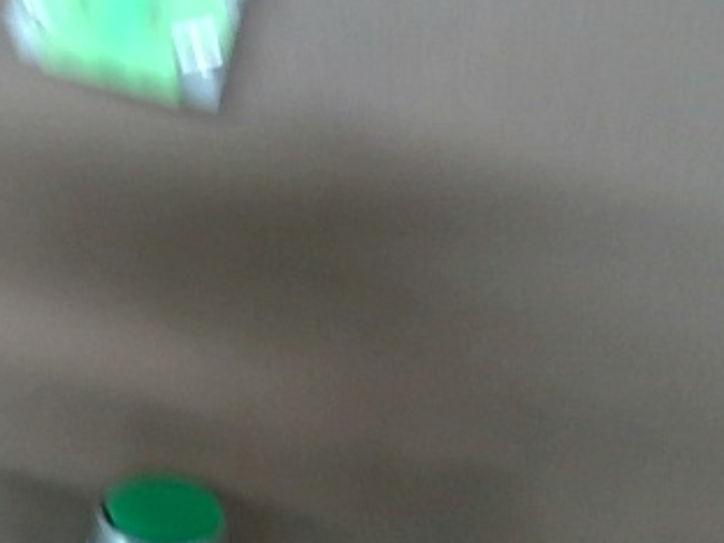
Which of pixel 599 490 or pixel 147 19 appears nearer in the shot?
pixel 147 19

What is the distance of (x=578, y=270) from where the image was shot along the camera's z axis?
0.637ft

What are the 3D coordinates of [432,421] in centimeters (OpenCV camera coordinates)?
(1.5, 3.2, 20.0)

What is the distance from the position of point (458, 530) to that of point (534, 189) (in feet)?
0.26

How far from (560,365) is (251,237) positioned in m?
0.07

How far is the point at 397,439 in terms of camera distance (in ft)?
0.66

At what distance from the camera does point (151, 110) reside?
173 millimetres

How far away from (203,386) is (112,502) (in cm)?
3.1

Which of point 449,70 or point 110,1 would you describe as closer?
point 110,1

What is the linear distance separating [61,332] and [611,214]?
0.12 metres

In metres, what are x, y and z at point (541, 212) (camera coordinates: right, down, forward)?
(0.036, -0.012, 0.189)

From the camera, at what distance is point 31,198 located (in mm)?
175

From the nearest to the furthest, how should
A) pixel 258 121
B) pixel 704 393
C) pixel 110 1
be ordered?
pixel 110 1
pixel 258 121
pixel 704 393

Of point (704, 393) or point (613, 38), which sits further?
point (704, 393)

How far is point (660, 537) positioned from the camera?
0.21 m

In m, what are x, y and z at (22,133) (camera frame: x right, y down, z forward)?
(-0.068, -0.028, 0.171)

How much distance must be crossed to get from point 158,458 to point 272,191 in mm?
65

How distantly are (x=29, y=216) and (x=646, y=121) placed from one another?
0.411 ft

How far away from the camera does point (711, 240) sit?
0.20m

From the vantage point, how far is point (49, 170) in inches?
6.85

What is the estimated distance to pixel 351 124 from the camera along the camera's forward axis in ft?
0.59

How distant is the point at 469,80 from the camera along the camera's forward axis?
0.18 m

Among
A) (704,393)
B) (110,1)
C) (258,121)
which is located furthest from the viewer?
(704,393)
